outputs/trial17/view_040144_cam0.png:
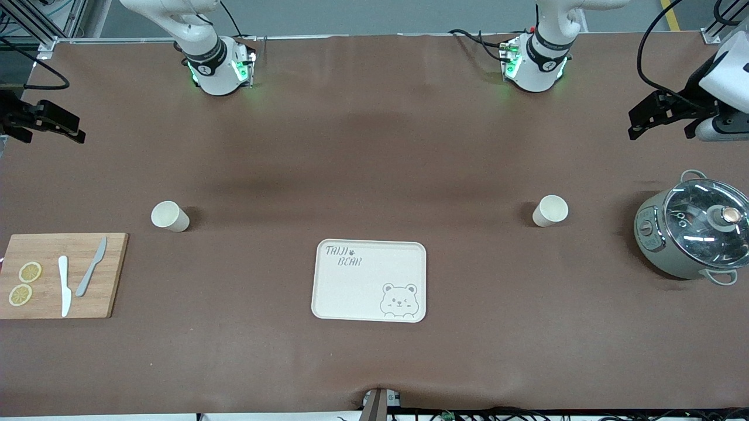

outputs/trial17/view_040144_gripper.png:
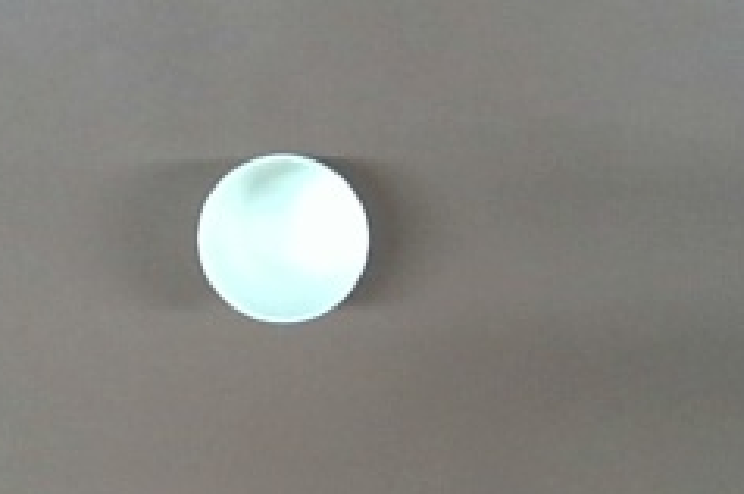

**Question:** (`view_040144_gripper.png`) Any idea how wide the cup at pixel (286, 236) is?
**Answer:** 7.7 centimetres

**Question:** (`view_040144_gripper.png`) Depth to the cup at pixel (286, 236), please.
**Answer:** 54.6 centimetres

